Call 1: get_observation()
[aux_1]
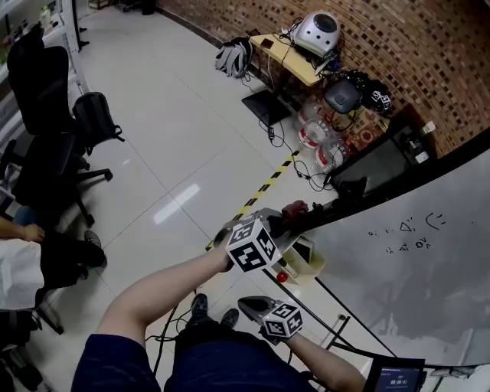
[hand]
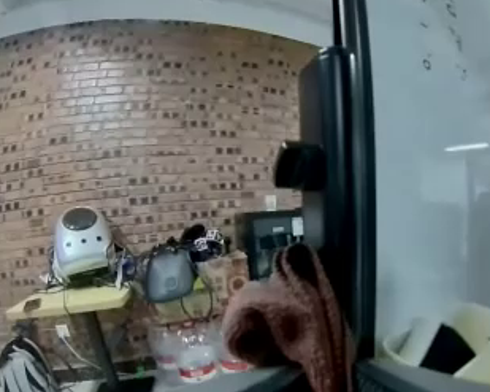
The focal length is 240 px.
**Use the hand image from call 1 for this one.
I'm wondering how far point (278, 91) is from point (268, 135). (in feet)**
That's roughly 1.2 feet.

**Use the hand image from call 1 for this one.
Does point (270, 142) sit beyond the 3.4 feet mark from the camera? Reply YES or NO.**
YES

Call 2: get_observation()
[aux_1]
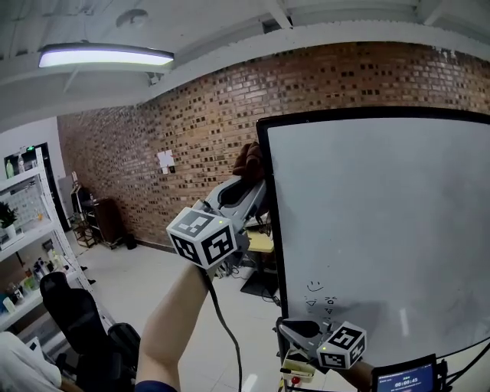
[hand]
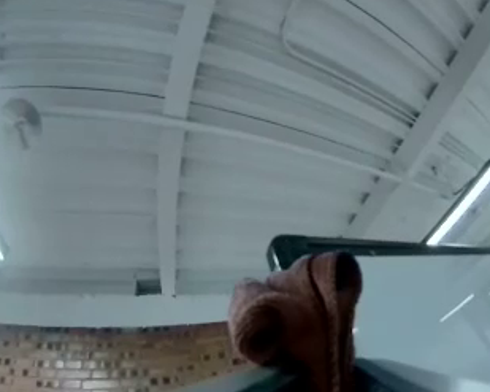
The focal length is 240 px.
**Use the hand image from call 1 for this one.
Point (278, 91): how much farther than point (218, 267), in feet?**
Estimated 1.8 feet.

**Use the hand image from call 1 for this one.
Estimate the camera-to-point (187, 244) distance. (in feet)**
Around 4.5 feet.

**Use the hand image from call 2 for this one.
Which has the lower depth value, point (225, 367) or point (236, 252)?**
I'd say point (225, 367).

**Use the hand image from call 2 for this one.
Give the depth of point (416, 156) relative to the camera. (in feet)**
Roughly 4.4 feet from the viewpoint.

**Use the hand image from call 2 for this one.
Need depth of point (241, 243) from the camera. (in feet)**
Depth: 6.0 feet.

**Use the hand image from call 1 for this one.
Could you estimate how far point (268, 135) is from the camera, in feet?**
Looks like 5.8 feet.

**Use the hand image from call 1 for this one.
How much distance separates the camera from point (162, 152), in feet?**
It's 5.3 feet away.

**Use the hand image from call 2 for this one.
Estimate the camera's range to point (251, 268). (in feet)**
Roughly 6.6 feet.

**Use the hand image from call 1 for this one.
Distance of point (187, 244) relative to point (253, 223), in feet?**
approx 1.3 feet

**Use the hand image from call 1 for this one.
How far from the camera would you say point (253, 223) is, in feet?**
I'd say 4.2 feet.

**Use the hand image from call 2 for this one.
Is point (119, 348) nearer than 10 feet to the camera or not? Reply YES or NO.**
YES

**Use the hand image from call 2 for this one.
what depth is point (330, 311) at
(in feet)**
0.3 feet, roughly.

